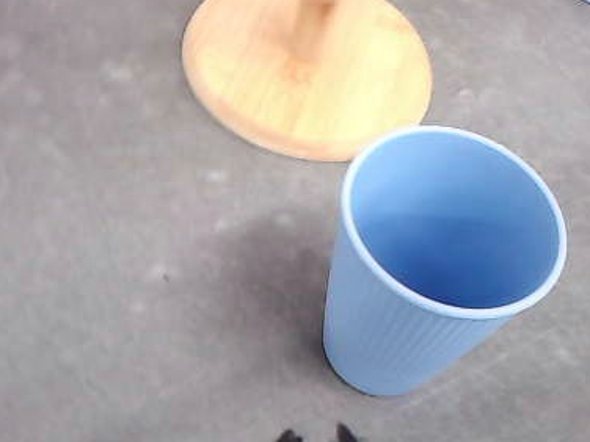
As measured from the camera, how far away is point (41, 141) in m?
0.38

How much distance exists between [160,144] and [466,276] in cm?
18.3

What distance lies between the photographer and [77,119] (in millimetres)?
397

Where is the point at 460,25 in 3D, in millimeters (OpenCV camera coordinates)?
(113, -133, 498)

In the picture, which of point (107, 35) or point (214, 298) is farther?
point (107, 35)

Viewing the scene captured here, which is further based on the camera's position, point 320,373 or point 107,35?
point 107,35

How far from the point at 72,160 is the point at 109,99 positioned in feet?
0.16

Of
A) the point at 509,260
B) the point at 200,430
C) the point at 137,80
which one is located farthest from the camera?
the point at 137,80

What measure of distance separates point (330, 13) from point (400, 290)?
21.8cm

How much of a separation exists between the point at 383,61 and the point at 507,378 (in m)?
0.21

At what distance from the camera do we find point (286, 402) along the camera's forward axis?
319 millimetres

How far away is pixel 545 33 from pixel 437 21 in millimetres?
79

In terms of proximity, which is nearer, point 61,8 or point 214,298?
point 214,298

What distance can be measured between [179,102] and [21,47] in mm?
94

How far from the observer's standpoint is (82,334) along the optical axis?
32.4 cm

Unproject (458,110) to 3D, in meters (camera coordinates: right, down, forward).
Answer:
(0.102, -0.069, 0.449)

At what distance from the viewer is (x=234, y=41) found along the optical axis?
43.4 centimetres

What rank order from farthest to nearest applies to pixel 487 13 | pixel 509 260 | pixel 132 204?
pixel 487 13
pixel 132 204
pixel 509 260

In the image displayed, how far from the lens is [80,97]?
1.334ft

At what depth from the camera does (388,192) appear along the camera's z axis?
0.969 feet

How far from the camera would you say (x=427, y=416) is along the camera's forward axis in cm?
32.6

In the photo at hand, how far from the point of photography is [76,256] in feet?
1.14

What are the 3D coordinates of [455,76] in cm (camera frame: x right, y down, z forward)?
(10.4, -9.3, 46.8)
